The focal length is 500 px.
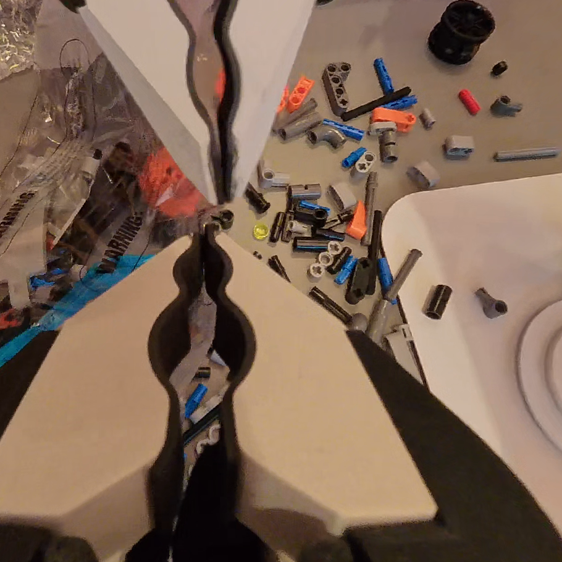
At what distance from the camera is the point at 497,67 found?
325 mm

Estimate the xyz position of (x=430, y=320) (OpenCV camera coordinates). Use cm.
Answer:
(7.0, 1.9, 25.8)

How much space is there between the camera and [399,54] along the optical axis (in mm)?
320

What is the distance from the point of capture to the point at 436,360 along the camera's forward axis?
0.824ft

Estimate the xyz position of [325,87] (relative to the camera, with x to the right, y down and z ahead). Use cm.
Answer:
(2.3, -11.2, 29.7)

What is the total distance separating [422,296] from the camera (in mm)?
262

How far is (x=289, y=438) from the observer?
0.075 m

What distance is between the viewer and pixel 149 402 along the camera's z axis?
7.7cm

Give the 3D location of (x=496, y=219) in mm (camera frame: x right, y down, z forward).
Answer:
(112, -33, 288)

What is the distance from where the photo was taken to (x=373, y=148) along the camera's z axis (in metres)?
0.292

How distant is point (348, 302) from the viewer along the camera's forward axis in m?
0.255

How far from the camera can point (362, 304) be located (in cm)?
25.7
